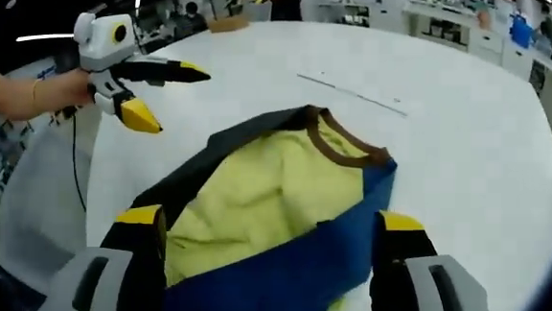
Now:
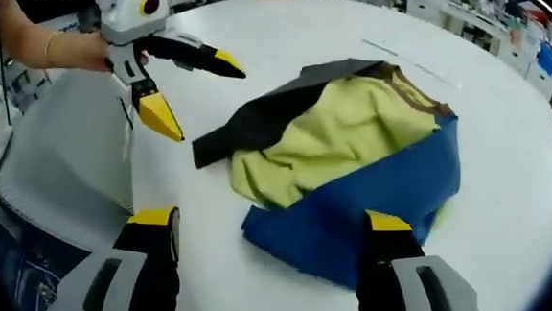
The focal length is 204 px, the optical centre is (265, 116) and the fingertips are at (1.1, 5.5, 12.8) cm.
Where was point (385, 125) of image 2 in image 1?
[285, 203]
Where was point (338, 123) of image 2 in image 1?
[230, 205]
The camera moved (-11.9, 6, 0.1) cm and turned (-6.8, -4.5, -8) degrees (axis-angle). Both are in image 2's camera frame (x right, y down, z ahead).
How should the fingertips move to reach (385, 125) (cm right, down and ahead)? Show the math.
Match in image 1: (285, 203)
Lens distortion: too large to triangulate
Estimated depth ≈ 22.9 cm
Right of the camera ≈ 15.4 cm
Down from the camera ≈ 1.2 cm
Offset = (right, down, depth) − fingertips = (15.4, 1.2, 22.9) − (1.1, 5.5, 12.8) = (14.3, -4.3, 10.1) cm
If I closed now, would that point be between the fingertips? no
